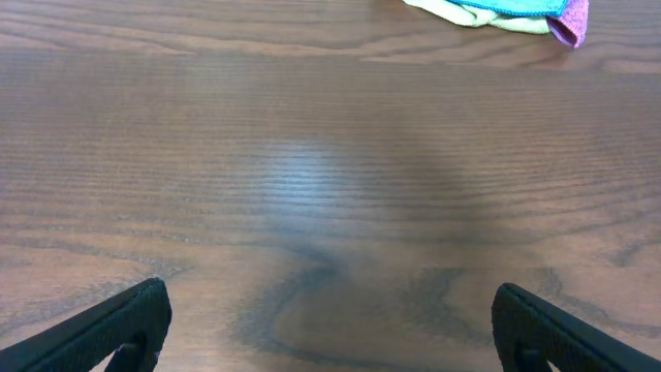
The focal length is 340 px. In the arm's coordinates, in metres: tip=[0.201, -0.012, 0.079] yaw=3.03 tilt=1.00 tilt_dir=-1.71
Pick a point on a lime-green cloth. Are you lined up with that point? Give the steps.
Lime-green cloth: at (467, 16)
Going straight down, the gripper lands at: (319, 347)
Gap right in the image ≈ 0.133 m
Gap up in the image ≈ 0.283 m
Image right, in the arm's axes = (cos(yaw), sin(yaw)) = (cos(3.03), sin(3.03)) = (-0.994, 0.111)
Image up, in the arm's axes = (-sin(yaw), cos(yaw)) = (-0.111, -0.994)
Move = gap right * image right + gap up * image up = 0.133 * (-0.994, 0.111) + 0.283 * (-0.111, -0.994) = (-0.164, -0.267) m
Goal = tip + move = (0.201, -0.012) + (-0.164, -0.267) = (0.037, -0.279) m
Length of the move = sqrt((-0.164)^2 + (-0.267)^2) = 0.313 m
Lined up (within 0.02 m)? 0.313 >= 0.02, so no
